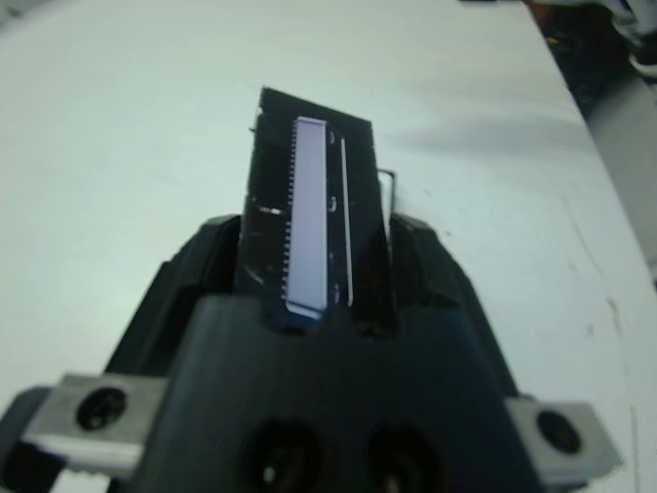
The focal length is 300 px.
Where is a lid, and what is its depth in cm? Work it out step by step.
Pixel: (313, 205)
Endpoints: (243, 210), (381, 210)
Apparent size = 381 - 243 = 138 px
Real size ~ 5.0 cm
Distance = focal length * real size / apparent size = 300 * 5.0 / 138 = 10.9 cm
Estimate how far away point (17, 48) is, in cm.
40.5
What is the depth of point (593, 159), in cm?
29.1
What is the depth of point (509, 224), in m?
0.240
